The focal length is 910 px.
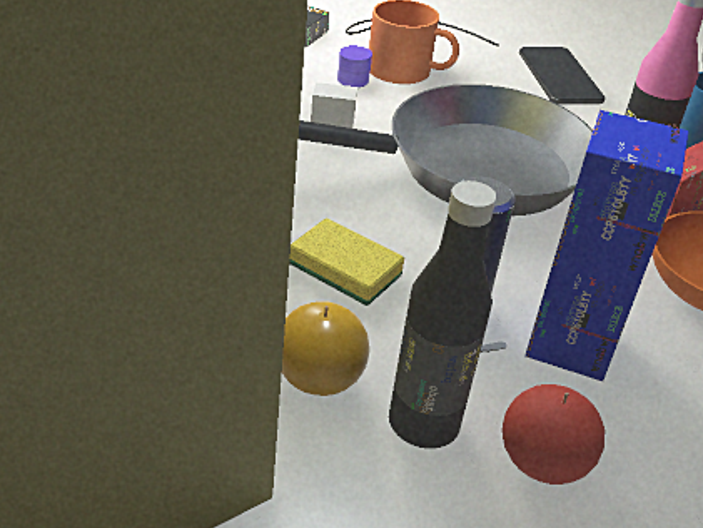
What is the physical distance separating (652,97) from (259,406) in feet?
2.037

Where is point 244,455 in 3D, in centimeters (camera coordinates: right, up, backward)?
(-7.5, -13.4, -63.7)

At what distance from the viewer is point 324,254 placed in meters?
0.886

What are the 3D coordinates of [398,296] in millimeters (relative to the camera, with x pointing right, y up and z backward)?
(45, -31, -887)

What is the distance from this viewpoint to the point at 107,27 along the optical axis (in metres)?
0.383

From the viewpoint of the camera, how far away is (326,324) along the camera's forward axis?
0.739m

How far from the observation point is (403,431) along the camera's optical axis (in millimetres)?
745

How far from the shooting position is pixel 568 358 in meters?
0.823

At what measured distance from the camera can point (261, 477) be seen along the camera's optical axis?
2.185 feet

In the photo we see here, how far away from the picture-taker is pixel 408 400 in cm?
72.2

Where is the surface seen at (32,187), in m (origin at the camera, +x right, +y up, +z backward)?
(-0.146, 0.035, -0.406)

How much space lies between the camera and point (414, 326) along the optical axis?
0.680m

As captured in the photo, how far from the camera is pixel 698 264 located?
0.965m
